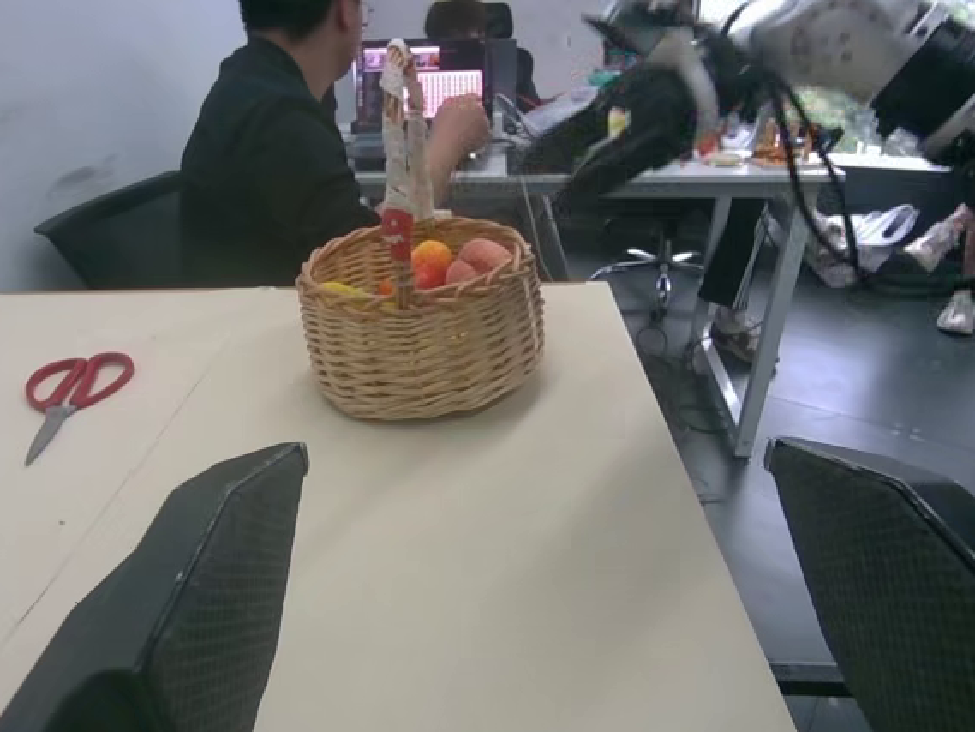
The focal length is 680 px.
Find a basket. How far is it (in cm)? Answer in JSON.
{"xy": [418, 352], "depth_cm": 49.0}
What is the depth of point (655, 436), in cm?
49.3
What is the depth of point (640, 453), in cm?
47.7
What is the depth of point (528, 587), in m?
0.381
